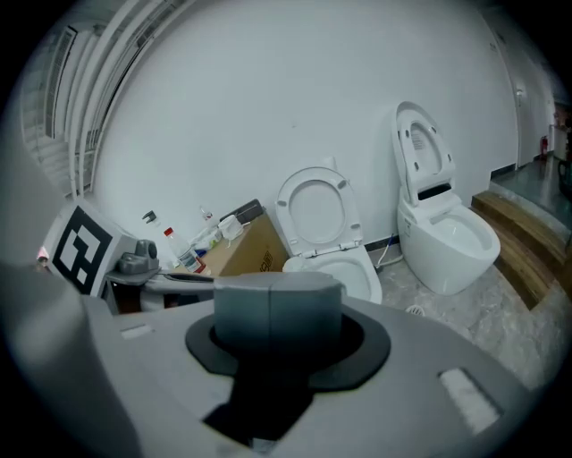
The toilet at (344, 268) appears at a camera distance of 26 in.
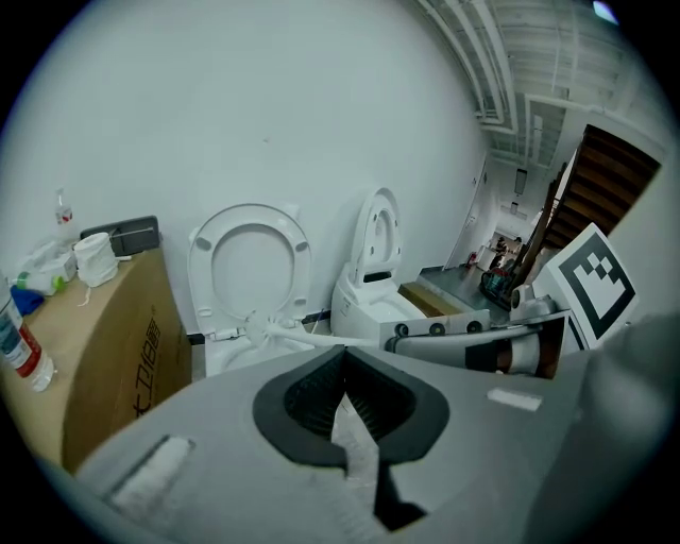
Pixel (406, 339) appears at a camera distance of 5 in.
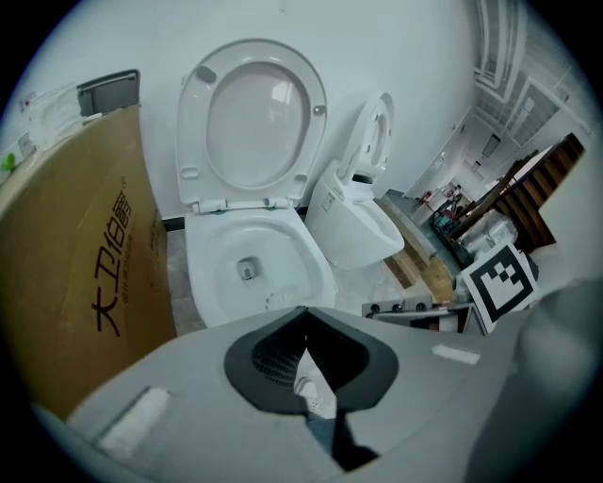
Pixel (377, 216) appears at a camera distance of 36 in.
